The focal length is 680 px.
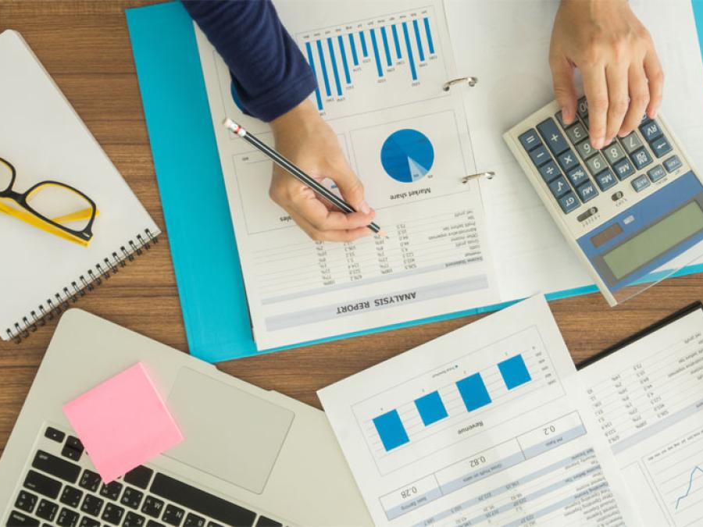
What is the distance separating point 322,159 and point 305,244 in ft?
0.34

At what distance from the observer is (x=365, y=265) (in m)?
0.76

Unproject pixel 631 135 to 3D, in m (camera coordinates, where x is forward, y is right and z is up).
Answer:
(0.71, 0.30, 0.14)

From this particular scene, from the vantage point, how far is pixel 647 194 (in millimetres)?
715

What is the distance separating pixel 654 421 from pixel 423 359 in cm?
27

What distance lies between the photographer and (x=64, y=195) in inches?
30.3

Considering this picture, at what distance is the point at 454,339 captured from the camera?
0.76m

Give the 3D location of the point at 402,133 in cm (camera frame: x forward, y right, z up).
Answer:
(76, 6, 15)

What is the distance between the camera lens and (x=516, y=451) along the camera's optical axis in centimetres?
75

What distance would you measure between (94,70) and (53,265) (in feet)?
0.73

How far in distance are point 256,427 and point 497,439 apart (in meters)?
0.27

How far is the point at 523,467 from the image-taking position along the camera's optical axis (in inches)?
29.6

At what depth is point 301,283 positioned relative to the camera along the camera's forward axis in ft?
2.51

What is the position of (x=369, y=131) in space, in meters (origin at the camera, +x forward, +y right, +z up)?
(0.76, 0.02, 0.15)

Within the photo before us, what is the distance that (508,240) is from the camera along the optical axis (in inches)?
29.7

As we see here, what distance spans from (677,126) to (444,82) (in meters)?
0.27

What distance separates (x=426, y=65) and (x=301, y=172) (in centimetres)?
20

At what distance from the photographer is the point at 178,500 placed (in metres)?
0.76
